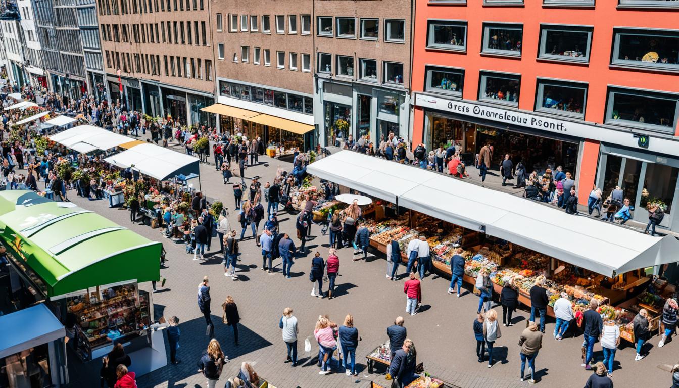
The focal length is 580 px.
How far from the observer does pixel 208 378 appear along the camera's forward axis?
12.9 meters

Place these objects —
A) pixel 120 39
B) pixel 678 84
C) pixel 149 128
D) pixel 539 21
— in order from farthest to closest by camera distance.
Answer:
pixel 120 39 → pixel 149 128 → pixel 539 21 → pixel 678 84

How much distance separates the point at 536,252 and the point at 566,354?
4307 mm

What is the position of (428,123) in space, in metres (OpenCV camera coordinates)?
(4.97, -3.96, 32.56)

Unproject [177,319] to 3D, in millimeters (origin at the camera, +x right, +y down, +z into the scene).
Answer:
(-4029, 3114, 14484)

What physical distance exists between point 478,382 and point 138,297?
868 cm

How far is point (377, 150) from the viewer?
34906 millimetres

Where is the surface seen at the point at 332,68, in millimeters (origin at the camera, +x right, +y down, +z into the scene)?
(-465, -7930, 37031)

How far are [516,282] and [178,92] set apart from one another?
4309cm

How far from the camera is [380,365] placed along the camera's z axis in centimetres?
1448

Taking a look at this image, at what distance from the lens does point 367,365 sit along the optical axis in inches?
585

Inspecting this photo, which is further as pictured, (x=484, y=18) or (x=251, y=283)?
(x=484, y=18)

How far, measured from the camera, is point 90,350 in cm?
1392

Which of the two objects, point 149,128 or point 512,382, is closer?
point 512,382

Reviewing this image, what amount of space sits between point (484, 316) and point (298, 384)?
190 inches

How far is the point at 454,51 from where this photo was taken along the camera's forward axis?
30.5m

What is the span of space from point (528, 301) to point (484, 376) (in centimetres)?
357

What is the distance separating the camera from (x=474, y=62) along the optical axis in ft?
97.4

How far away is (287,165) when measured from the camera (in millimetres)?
36406

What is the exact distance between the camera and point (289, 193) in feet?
89.9

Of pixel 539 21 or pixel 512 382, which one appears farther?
pixel 539 21

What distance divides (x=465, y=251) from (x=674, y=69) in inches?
446

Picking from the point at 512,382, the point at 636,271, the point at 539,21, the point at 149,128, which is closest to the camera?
the point at 512,382
